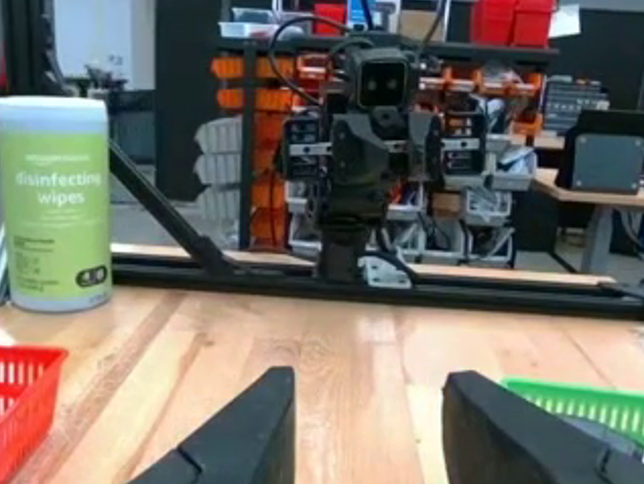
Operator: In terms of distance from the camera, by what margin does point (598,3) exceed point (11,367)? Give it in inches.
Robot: 164.3in.
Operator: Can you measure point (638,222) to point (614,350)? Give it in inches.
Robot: 157.0in.
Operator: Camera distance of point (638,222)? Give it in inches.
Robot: 167.7in.
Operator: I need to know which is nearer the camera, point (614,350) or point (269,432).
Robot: Point (269,432).
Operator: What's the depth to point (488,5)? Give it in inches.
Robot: 88.4in.
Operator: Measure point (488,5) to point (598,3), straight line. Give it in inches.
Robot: 111.8in.
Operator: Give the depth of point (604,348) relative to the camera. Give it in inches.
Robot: 26.3in.
